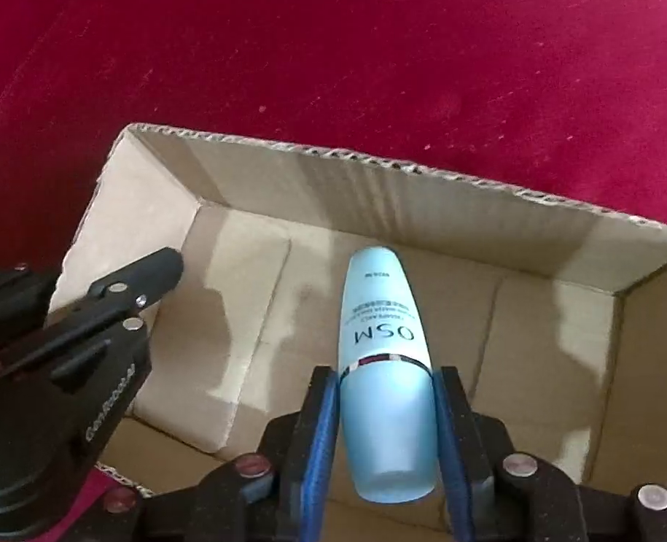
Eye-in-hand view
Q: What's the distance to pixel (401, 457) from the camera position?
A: Pixel (401, 457) lies at roughly 9.9 cm from the camera.
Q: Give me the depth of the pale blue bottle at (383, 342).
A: The pale blue bottle at (383, 342) is at a depth of 11.4 cm.
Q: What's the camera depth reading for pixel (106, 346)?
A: The z-distance from the camera to pixel (106, 346) is 12.8 cm.
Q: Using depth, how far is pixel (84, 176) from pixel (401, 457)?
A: The segment joining pixel (84, 176) and pixel (401, 457) has a length of 24.7 cm.
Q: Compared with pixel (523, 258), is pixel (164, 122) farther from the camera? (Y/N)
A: Y
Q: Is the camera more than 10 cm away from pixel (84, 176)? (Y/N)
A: Y
